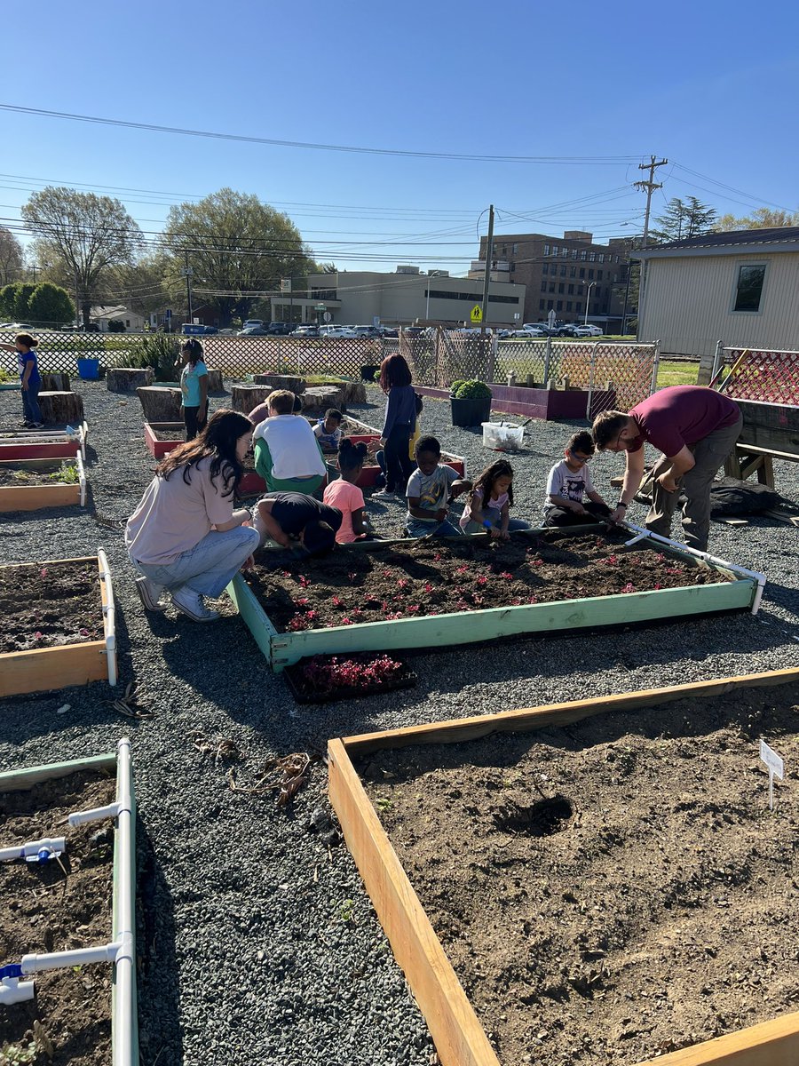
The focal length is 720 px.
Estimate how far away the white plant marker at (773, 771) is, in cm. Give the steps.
Edges: (760, 740), (773, 810)
Actual span across the line of sight ≈ 26.6 cm
Apparent span = sqrt((773 - 760)^2 + (810 - 740)^2) = 71 px
Depth = focal length * actual span / apparent span = 720 * 26.6 / 71 = 269.7 cm
